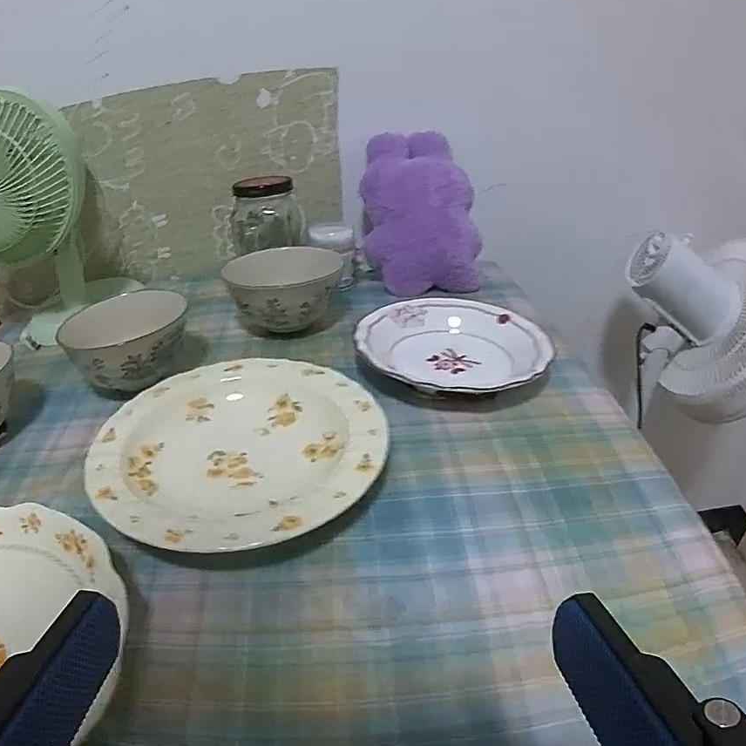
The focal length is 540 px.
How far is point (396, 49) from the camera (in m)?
0.549
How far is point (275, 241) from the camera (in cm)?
58.6
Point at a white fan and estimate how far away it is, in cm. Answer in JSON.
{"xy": [733, 306], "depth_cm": 56.0}
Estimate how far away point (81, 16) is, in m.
0.479
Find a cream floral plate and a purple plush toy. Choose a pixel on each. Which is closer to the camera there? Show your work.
Cream floral plate: at (234, 456), depth ≈ 38.4 cm
Purple plush toy: at (423, 240), depth ≈ 58.6 cm
Compare the depths: 38.4 < 58.6
Closer to the camera: cream floral plate
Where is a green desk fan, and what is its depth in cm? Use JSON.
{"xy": [2, 157], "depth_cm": 40.0}
